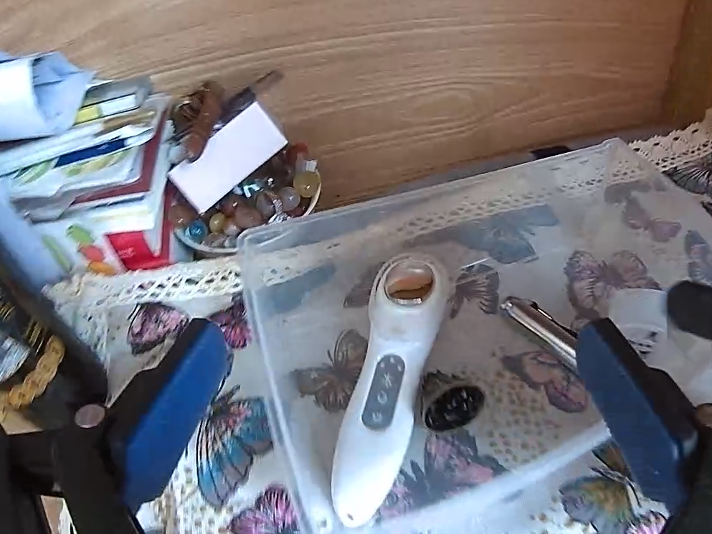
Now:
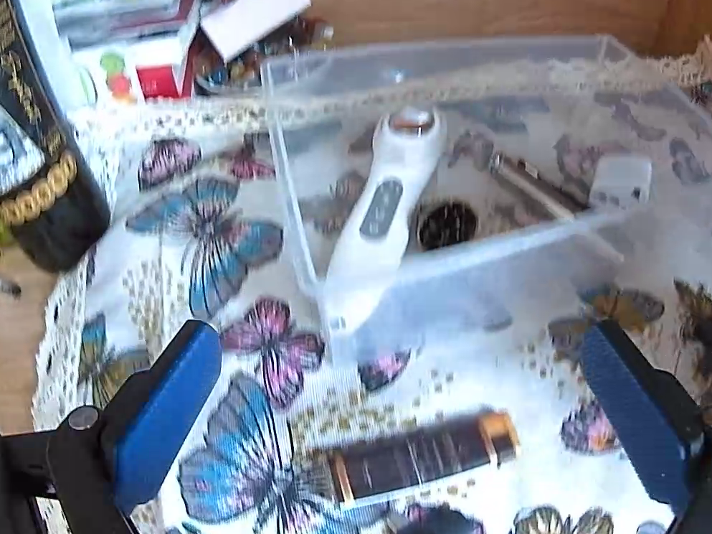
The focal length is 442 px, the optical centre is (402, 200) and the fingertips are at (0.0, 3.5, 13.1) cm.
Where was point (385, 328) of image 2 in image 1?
[396, 514]
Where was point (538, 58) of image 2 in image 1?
[540, 163]
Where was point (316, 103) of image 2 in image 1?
[305, 255]
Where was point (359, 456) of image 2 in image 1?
out of view
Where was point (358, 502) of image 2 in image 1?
out of view
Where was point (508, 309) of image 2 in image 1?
[517, 481]
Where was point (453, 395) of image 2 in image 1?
out of view
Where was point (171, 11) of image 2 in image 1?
[133, 179]
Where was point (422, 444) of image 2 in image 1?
out of view
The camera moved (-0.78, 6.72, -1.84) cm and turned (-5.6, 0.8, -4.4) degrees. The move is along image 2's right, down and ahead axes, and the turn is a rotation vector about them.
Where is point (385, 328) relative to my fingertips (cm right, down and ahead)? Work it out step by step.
Match in image 1: (396, 514)
Lens distortion: too large to triangulate
Depth by eye ≈ 16.7 cm
Right of the camera ≈ -0.7 cm
Down from the camera ≈ 5.0 cm
From the fingertips = (right, down, depth) - fingertips = (-0.7, 5.0, 16.7) - (0.0, 3.5, 13.1) = (-0.7, 1.5, 3.6) cm
Would the fingertips close on that exact spot? no
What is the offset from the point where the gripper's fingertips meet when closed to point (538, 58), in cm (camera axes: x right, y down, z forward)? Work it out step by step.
Match in image 1: (540, 163)
Lens distortion: too large to triangulate
Depth by eye ≈ 29.4 cm
Right of the camera ≈ 9.7 cm
Down from the camera ≈ -10.1 cm
From the fingertips = (right, down, depth) - fingertips = (9.7, -10.1, 29.4) - (0.0, 3.5, 13.1) = (9.7, -13.6, 16.3) cm
Would the fingertips close on that exact spot? no
